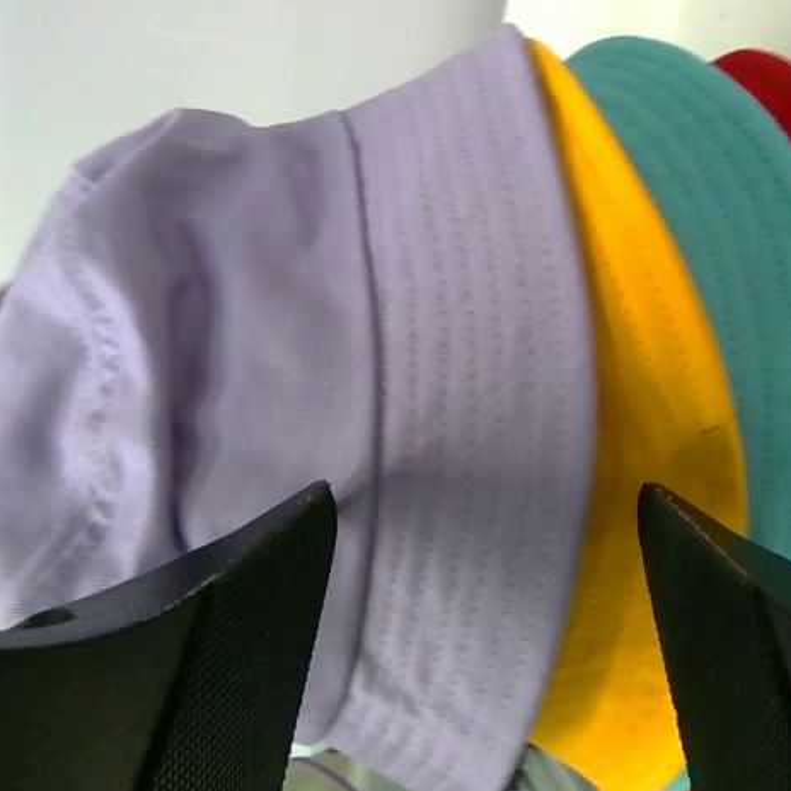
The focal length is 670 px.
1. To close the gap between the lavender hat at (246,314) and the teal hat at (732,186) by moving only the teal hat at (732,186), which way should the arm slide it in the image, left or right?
Left
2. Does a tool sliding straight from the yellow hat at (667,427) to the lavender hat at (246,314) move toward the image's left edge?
Yes
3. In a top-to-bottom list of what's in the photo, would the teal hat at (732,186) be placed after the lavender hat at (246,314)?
No
